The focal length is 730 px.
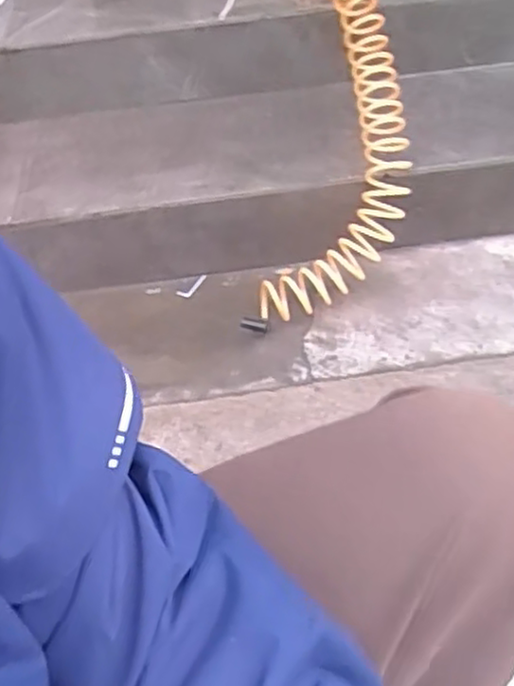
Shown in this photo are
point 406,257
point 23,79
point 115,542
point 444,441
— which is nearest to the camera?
point 115,542

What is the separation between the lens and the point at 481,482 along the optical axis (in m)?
0.38

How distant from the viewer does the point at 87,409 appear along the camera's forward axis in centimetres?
30.3

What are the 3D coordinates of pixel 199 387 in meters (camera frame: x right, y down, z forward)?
(-0.087, 0.065, 1.098)

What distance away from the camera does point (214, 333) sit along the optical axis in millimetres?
1178

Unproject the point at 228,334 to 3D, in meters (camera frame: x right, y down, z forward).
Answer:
(-0.046, -0.014, 1.172)

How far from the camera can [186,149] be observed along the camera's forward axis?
123.6cm

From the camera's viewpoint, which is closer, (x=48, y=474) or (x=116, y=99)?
(x=48, y=474)

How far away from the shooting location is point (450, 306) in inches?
44.65

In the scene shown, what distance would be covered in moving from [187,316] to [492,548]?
2.893 feet

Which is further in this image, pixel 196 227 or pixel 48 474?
pixel 196 227

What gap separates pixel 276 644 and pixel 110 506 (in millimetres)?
95

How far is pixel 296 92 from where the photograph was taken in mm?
1336

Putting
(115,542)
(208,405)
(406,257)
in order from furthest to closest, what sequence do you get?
(406,257), (208,405), (115,542)

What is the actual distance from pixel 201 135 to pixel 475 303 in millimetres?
537

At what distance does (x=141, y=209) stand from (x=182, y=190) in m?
0.07

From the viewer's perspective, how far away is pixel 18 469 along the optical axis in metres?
0.26

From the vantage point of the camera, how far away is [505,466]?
387mm

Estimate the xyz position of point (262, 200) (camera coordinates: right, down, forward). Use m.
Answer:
(0.009, -0.227, 1.152)

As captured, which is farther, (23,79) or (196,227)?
(23,79)

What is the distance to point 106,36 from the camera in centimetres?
130.5

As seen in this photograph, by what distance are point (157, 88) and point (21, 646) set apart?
1.21 m

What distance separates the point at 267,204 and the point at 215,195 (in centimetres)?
8.5
